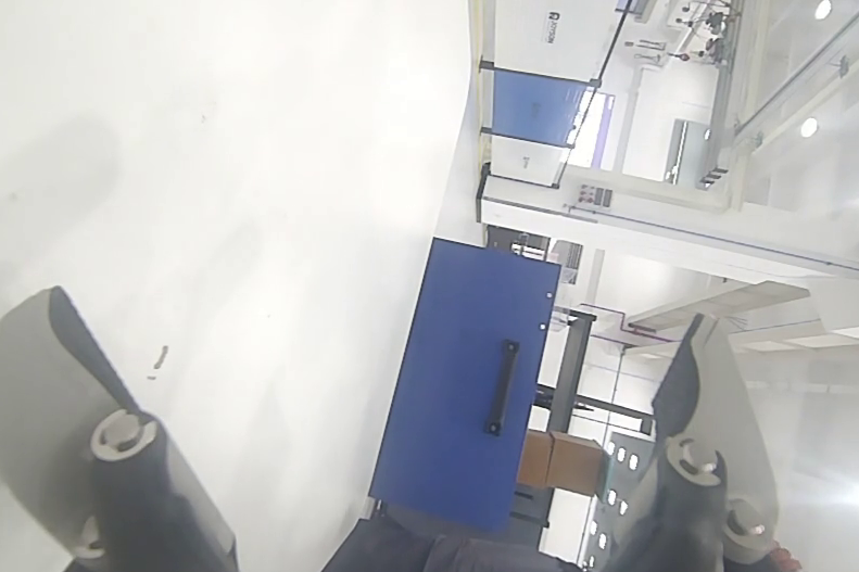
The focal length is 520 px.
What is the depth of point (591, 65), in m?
4.586
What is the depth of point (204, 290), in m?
0.187
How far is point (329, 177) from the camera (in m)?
0.282
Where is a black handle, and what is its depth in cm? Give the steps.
Pixel: (512, 346)
Opposite edges: (492, 435), (512, 340)
Apparent size = sqrt((512 - 492)**2 + (435 - 340)**2) = 97 px
Physical size ~ 14.0 cm
Distance = focal length * physical size / apparent size = 520 * 14.0 / 97 = 75.1 cm
